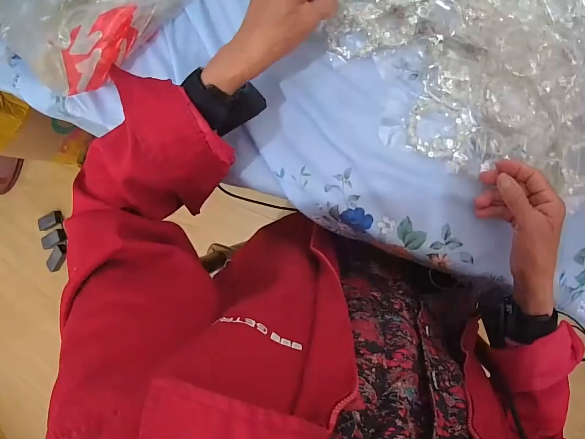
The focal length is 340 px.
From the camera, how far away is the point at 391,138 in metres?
0.348

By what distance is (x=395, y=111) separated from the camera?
0.345m

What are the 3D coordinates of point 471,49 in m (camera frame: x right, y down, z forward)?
(0.196, -0.191, 0.307)

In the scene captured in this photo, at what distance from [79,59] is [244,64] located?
232mm

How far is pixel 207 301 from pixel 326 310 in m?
0.086

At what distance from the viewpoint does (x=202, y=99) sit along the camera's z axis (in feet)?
0.866

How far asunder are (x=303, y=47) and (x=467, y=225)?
27.0 centimetres

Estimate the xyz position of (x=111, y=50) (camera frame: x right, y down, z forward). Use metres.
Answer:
(-0.222, -0.204, 0.334)

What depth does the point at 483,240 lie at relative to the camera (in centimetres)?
33.7

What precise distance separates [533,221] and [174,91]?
1.091ft

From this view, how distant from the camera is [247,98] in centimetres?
32.5

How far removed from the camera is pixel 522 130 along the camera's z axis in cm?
29.5

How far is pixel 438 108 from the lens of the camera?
13.01 inches

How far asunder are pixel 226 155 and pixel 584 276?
448 millimetres

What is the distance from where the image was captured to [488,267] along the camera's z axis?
33.9 centimetres

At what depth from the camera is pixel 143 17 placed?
0.337m

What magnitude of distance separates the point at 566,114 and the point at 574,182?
0.082 m

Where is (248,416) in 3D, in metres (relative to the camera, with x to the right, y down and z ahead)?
(-0.020, 0.083, 0.126)
